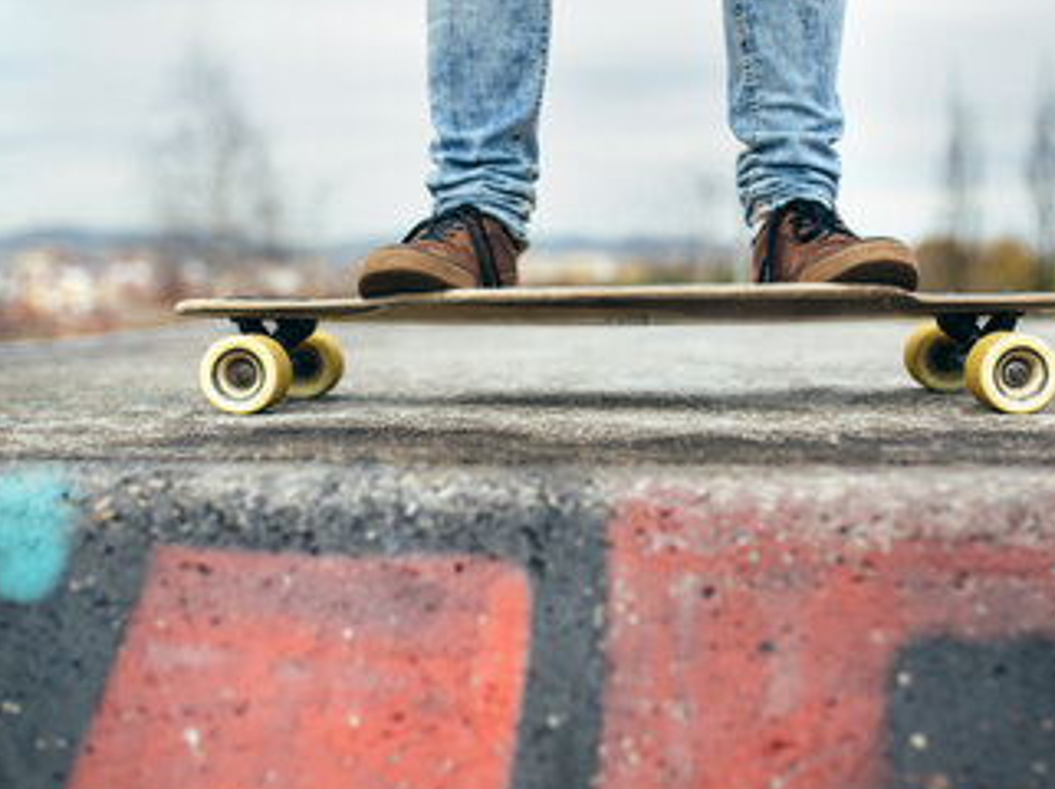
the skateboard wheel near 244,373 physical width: 0.2ft
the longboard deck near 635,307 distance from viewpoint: 4.3ft
